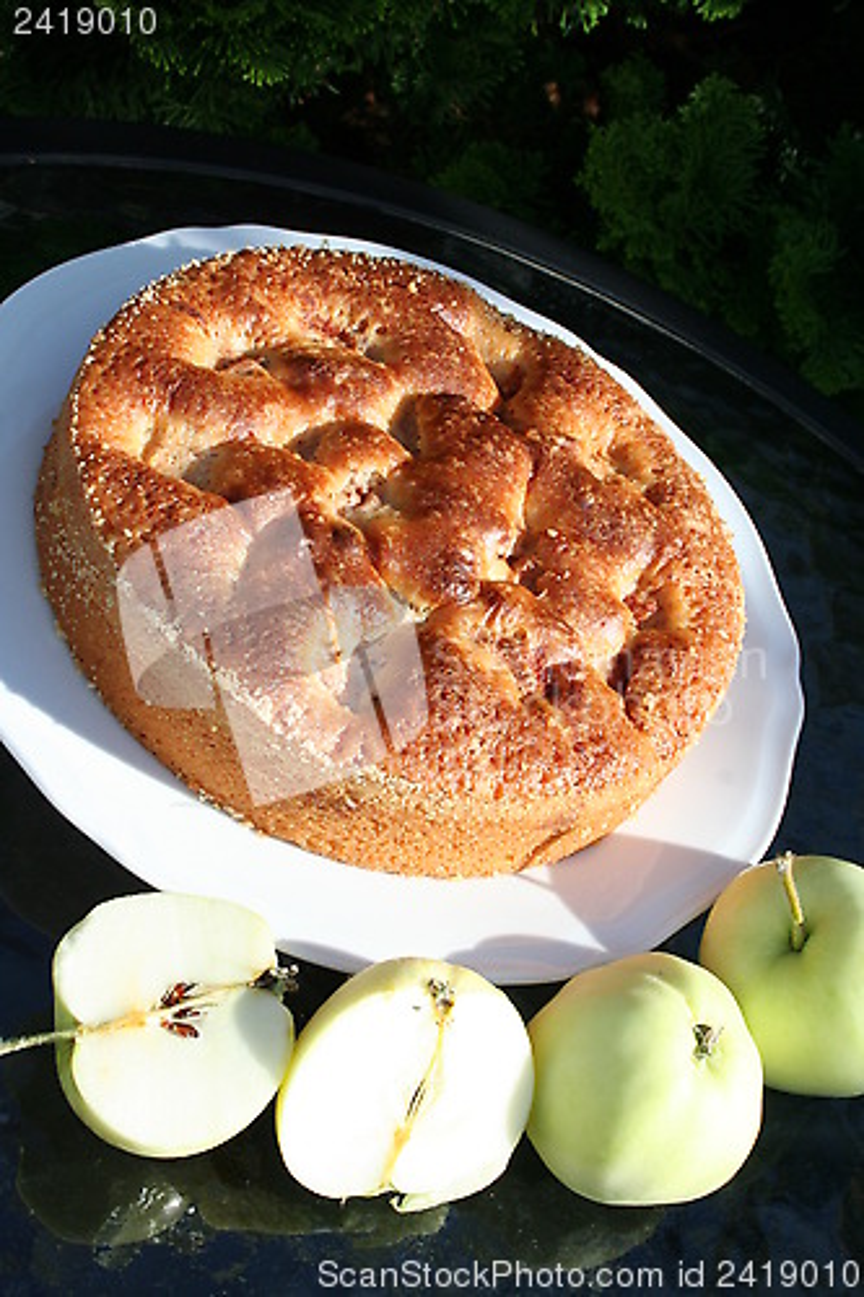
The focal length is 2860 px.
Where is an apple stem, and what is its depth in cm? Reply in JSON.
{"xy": [792, 901], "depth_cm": 83.1}
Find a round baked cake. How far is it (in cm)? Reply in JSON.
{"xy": [385, 564], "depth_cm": 84.6}
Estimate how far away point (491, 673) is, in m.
0.842
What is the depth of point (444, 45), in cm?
119.7
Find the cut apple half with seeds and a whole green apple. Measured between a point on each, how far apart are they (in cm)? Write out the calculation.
Cut apple half with seeds: at (169, 1020), depth ≈ 76.4 cm
Whole green apple: at (644, 1082), depth ≈ 77.6 cm
Gap in the image plane ≈ 12.9 cm
Depth gap = 77.6 - 76.4 = 1.2 cm
Straight-line distance = sqrt(gap in the image plane^2 + depth gap^2) = sqrt(12.9^2 + 1.2^2) = 13.0 cm
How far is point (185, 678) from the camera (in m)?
0.817
